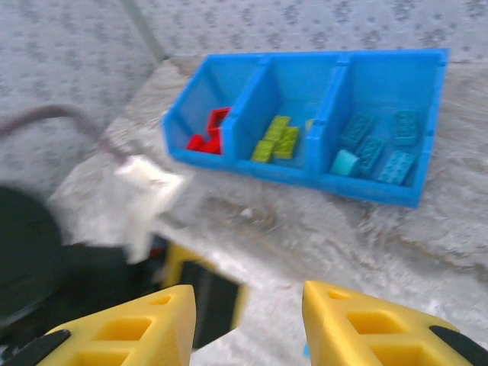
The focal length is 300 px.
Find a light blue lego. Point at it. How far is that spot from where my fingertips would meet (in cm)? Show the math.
Where the fingertips would meet: at (248, 296), depth ≈ 9.3 cm
Light blue lego: at (400, 162), depth ≈ 46.8 cm
Ahead = object depth - fingertip depth = 46.8 - 9.3 = 37.5 cm
Right of the fingertips ≈ 24.5 cm
Down from the fingertips ≈ -6.9 cm
Straight-line distance = √(ahead² + right² + down²) = √(37.5² + 24.5² + (-6.9)²) = 45.3 cm
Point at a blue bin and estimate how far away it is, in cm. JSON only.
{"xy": [328, 88], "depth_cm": 48.1}
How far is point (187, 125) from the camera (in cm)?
62.5
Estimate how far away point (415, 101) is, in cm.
51.1
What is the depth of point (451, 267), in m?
0.387
